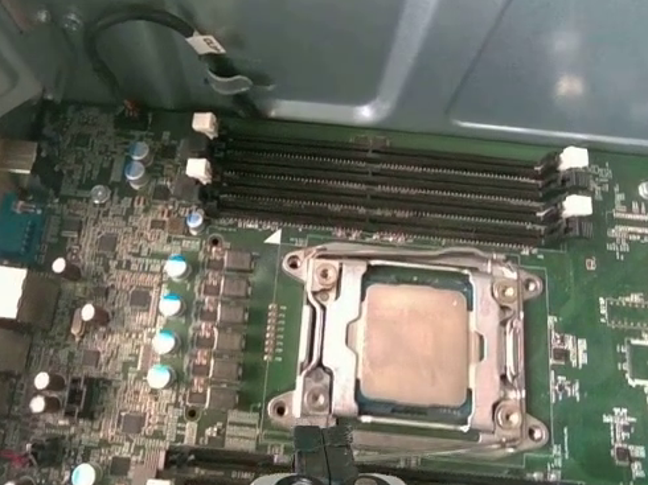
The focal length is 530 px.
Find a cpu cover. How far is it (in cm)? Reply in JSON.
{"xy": [515, 344], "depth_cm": 19.4}
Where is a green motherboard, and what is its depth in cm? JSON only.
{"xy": [642, 364], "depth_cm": 19.9}
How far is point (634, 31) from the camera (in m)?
0.160
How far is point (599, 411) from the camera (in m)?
0.194
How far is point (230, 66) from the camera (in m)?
0.202
